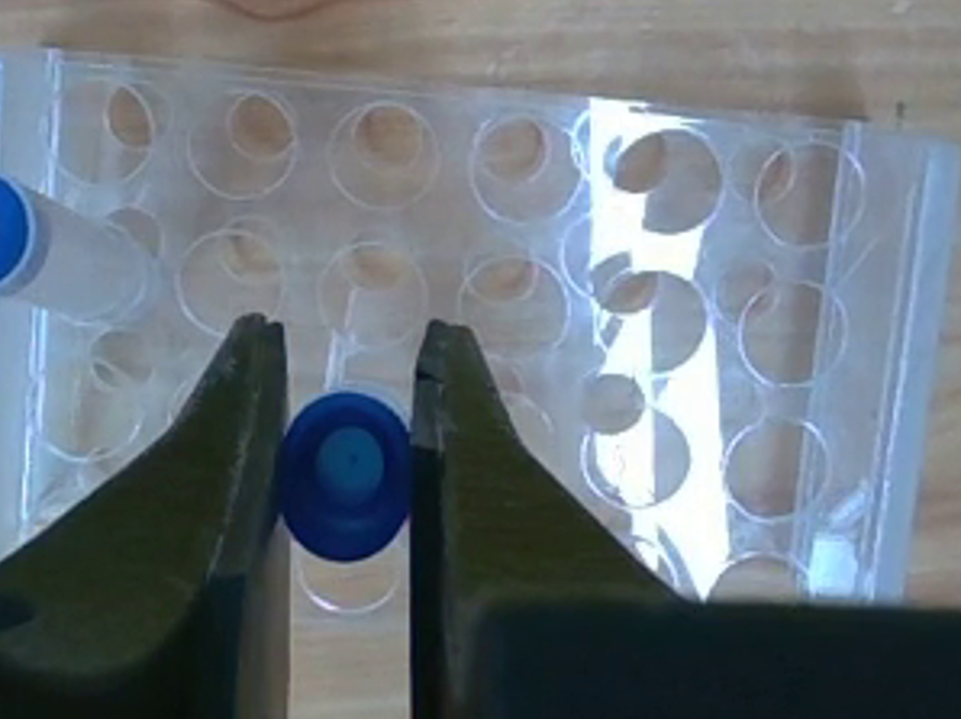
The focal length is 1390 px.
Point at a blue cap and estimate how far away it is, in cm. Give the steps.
Position in the image: (349, 482)
Edge pixels: (345, 391), (345, 562)
Span in the image = 562 - 391 = 171 px
Actual span ≈ 1.5 cm
Depth = focal length × actual span / span in the image = 1390 × 1.5 / 171 = 12.2 cm
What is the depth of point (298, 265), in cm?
21.6
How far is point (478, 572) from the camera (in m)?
0.082
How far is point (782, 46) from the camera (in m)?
0.214
